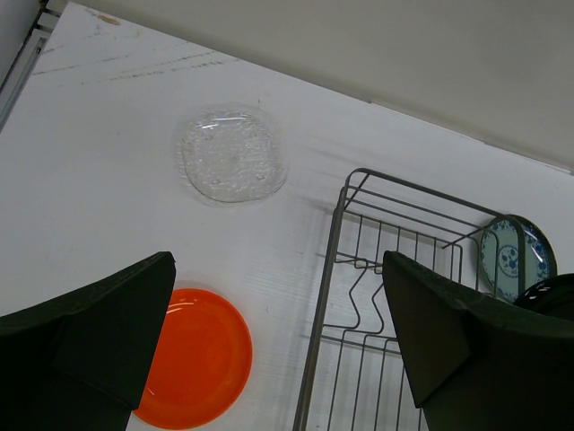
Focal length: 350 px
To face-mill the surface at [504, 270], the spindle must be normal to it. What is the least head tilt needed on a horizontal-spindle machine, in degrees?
88°.

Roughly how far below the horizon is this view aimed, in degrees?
68°.

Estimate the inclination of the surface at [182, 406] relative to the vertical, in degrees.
82°.

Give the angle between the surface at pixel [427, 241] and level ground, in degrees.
2°.

